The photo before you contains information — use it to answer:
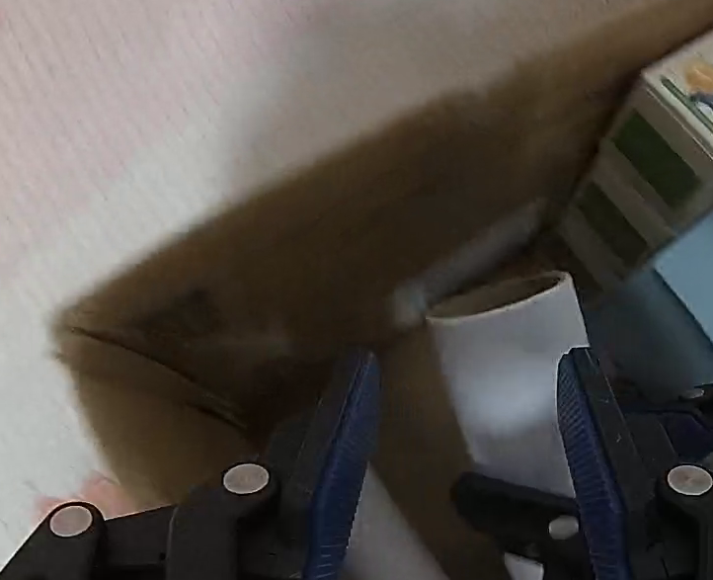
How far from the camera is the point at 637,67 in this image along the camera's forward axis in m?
0.20

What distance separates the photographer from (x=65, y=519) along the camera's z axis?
0.08 m

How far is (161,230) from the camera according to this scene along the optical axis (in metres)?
0.34

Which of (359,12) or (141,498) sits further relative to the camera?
(359,12)

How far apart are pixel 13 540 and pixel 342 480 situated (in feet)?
0.96

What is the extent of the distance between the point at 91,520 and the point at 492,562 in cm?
21.4

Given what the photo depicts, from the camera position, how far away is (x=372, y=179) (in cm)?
15.9

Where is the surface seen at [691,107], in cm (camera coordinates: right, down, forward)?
(11.7, -6.3, 18.3)

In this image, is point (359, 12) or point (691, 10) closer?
point (691, 10)

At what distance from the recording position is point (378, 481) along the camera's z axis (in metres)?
0.26

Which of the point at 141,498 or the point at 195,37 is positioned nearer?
the point at 141,498

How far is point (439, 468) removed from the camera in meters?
0.26

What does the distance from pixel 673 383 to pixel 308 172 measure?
0.17 metres

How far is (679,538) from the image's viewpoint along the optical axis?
0.07 m

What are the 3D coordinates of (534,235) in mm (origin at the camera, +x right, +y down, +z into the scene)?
(83, -25, 275)

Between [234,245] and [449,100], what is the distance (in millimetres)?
67

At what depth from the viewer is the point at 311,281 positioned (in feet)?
0.60

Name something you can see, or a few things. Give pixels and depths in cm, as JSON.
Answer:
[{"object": "tube", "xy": [510, 372], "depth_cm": 15.7}]
